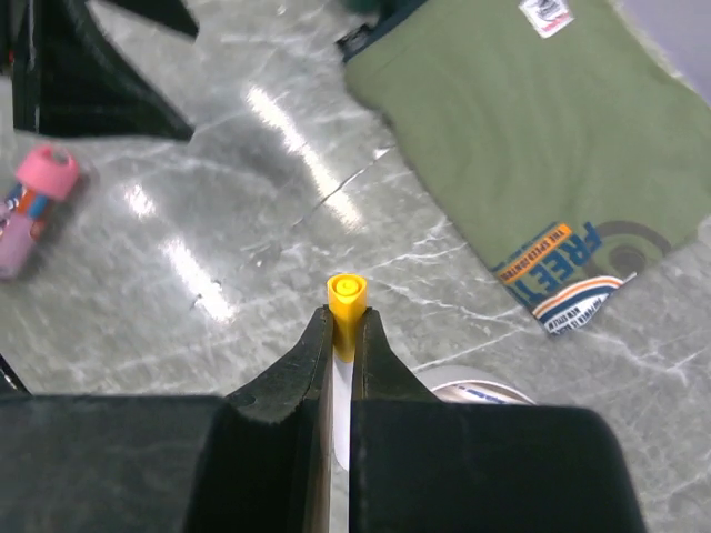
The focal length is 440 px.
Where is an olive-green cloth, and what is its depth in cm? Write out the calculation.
Location: (559, 147)
Edge pixels: (444, 209), (645, 51)
Size in pixels = √((645 - 444)² + (209 - 51)²) = 256 px
Real size ≈ 25.6 cm
Distance from the camera = focal length · real size / size in pixels = 440 · 25.6 / 256 = 44.0 cm
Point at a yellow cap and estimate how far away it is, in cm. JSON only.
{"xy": [347, 288], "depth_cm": 13.1}
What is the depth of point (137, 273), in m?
0.427
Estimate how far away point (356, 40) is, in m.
0.429
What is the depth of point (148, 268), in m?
0.428
